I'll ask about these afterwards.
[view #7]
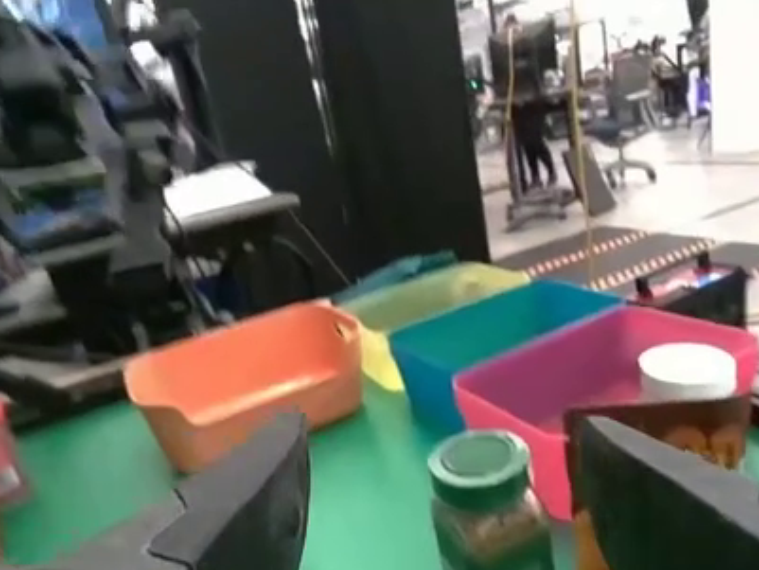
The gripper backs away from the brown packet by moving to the left.
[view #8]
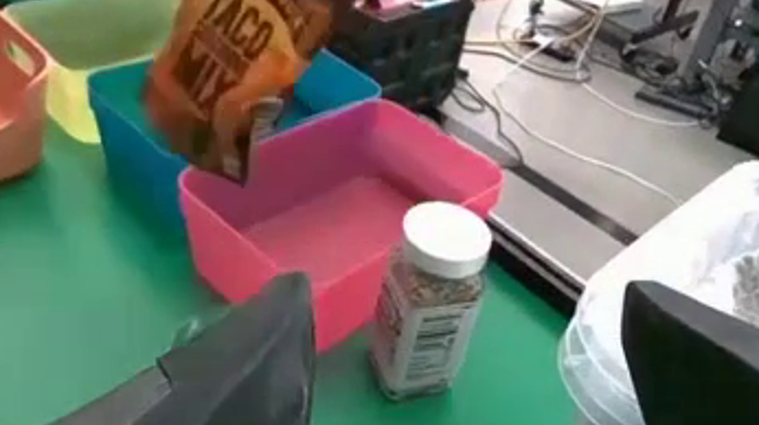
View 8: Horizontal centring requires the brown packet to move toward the right.
